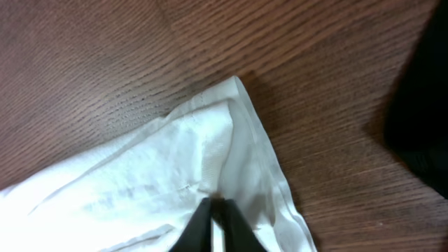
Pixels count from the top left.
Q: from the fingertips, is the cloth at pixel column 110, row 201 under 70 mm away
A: no
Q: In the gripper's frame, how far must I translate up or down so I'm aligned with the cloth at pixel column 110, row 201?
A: 36 mm down
